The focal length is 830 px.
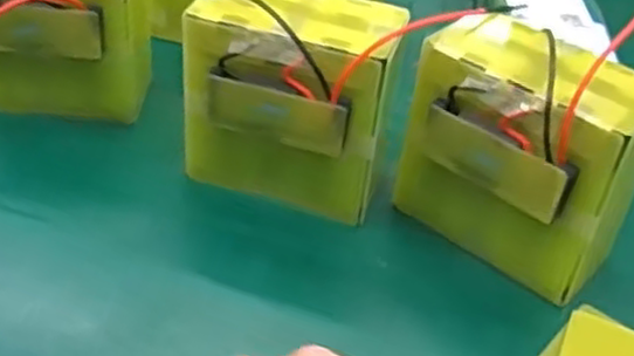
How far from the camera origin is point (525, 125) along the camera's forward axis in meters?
0.514

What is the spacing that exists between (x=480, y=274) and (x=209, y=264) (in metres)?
0.188

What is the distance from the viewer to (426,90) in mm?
551

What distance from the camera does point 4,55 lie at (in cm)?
63.0

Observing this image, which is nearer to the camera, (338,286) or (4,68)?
(338,286)

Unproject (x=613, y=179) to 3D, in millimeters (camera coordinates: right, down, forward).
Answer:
(173, 0, 496)

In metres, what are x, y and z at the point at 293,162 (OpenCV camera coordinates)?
(-0.018, -0.012, 0.593)

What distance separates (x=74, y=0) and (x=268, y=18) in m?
0.172

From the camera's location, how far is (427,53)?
1.782 feet

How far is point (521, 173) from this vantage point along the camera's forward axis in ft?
1.661

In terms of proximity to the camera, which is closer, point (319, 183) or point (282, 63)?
point (282, 63)

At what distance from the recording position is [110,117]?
0.690 metres

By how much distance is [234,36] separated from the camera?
21.33 inches

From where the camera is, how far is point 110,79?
65.8 centimetres

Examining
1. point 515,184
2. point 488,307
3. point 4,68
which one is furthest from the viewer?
point 4,68

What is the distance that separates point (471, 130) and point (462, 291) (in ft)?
0.389

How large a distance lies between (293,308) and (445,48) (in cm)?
19.6

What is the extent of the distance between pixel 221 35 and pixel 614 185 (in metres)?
0.261

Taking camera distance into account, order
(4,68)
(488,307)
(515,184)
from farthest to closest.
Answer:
(4,68) > (488,307) > (515,184)

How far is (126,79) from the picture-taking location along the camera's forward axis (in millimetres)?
662

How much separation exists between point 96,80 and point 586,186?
380 millimetres

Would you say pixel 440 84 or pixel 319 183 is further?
pixel 319 183

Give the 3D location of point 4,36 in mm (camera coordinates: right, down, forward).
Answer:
(-239, -108, 613)
